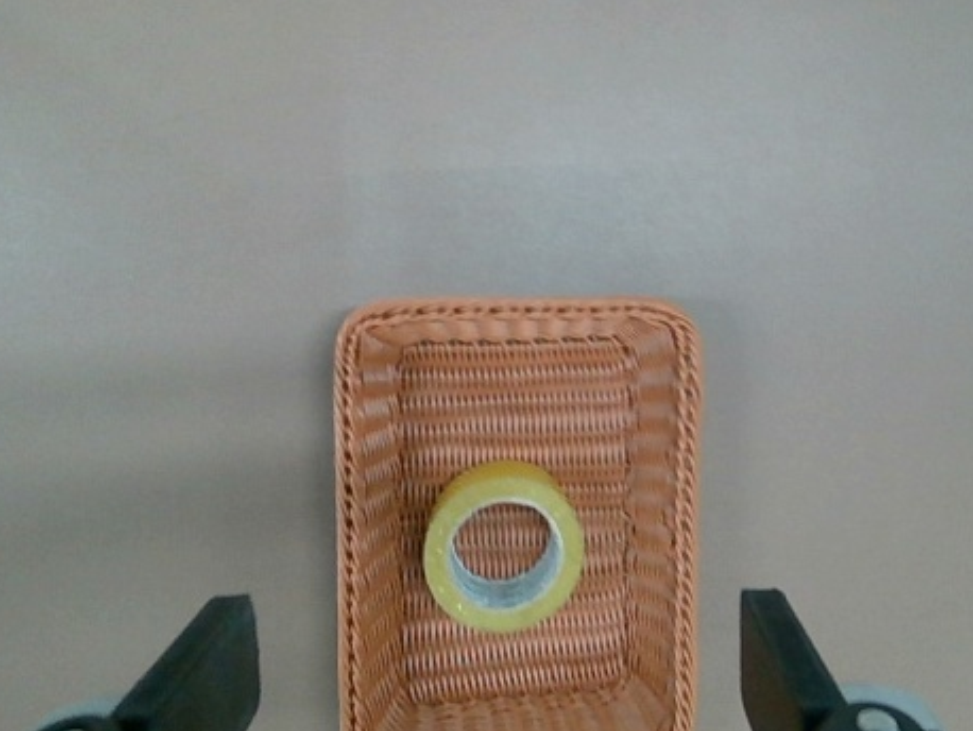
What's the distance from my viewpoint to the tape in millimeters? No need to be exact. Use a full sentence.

From the lens, the tape is about 576 millimeters away.

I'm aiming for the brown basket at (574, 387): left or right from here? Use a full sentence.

For alignment with the brown basket, the direction of travel is right.

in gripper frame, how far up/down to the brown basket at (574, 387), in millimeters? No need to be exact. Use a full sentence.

In the tool frame, the vertical correction needed to align with the brown basket at (574, 387) is 51 millimeters down.

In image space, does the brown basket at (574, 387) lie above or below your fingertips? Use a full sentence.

In the shot, the brown basket at (574, 387) is above the fingertips.

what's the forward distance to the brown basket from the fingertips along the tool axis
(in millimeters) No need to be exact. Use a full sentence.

Along where the gripper points, the separation between its tips and the brown basket is 439 millimeters.

